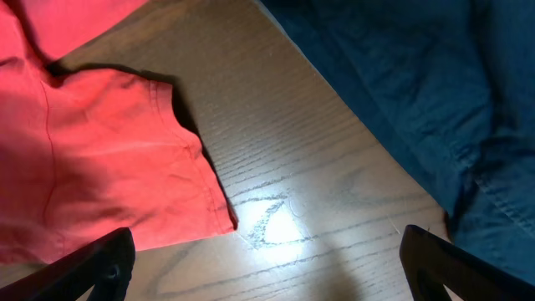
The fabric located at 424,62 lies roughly 19.1 cm from the fingertips.
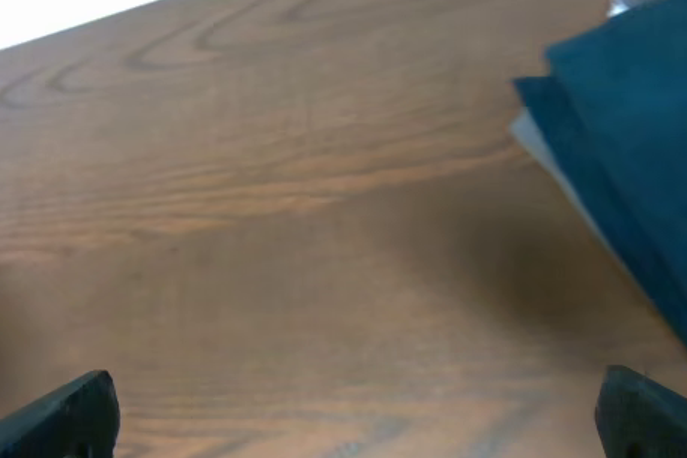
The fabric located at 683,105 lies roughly 35.4 cm from the fingertips.
